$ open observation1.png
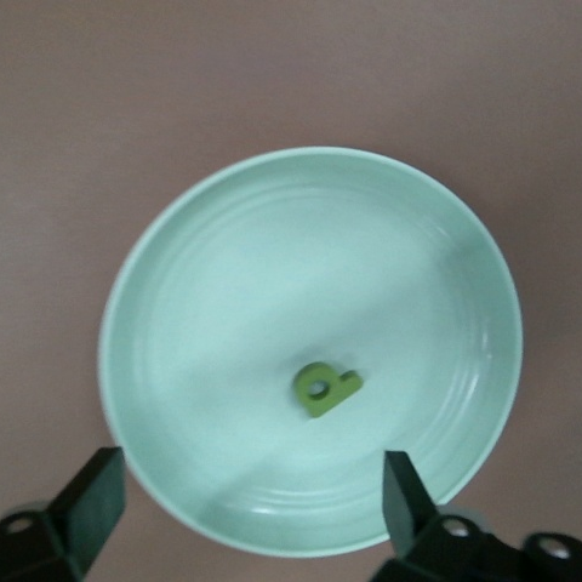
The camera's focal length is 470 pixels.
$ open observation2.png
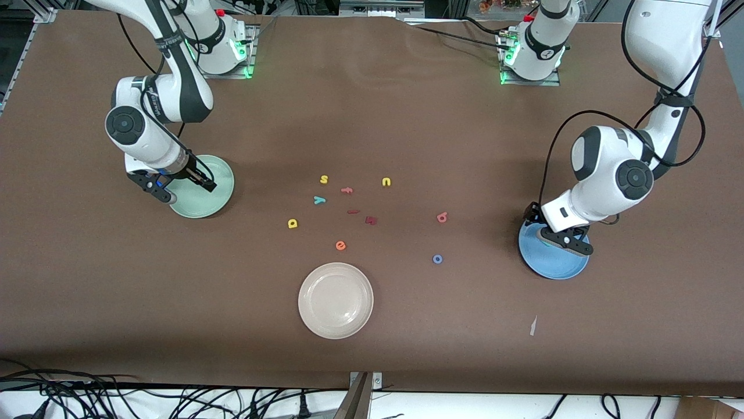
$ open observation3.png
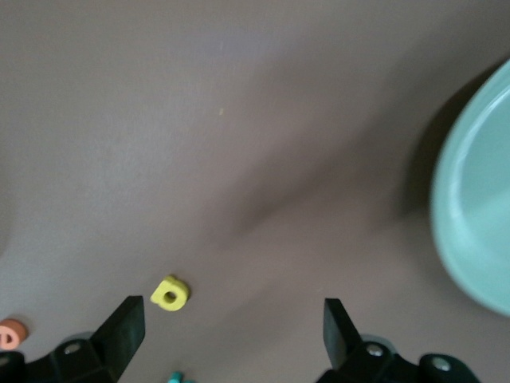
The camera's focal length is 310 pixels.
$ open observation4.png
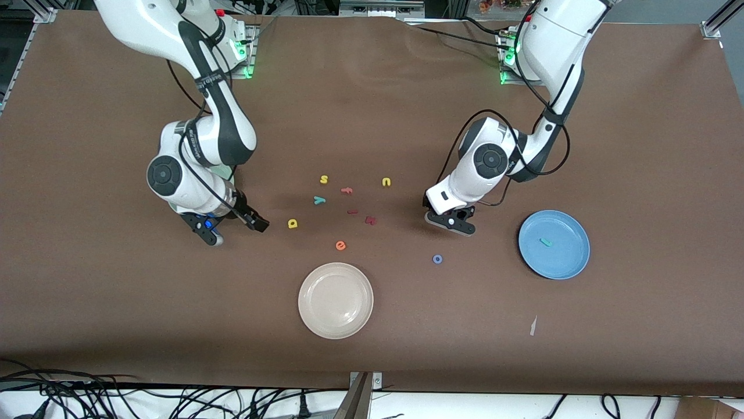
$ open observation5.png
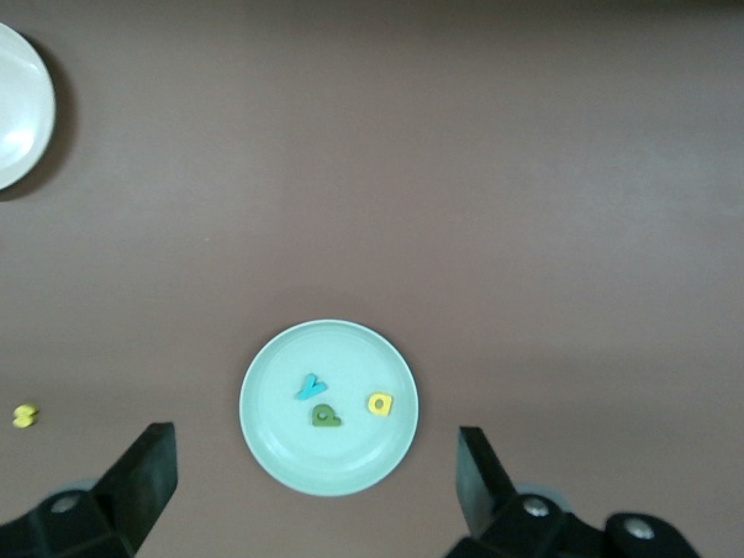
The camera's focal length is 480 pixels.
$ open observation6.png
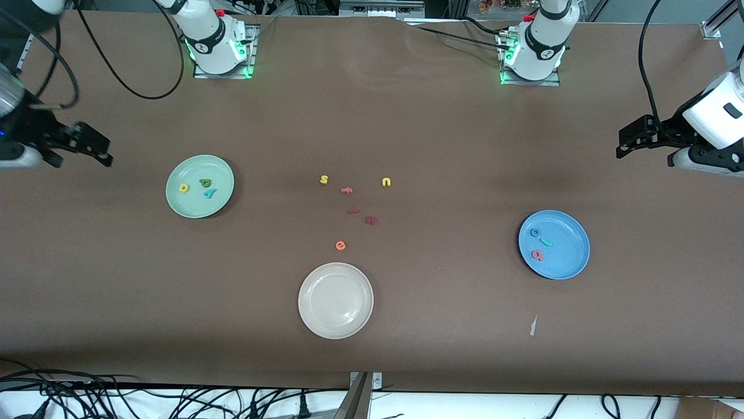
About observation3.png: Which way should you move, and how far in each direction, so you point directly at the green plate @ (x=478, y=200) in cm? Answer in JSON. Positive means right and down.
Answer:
{"right_cm": 15.9, "down_cm": -5.0}
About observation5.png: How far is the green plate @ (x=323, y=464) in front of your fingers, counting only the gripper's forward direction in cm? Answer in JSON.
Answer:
{"result_cm": 35.9}
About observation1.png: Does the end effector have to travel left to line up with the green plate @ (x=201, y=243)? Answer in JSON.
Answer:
{"result": true}
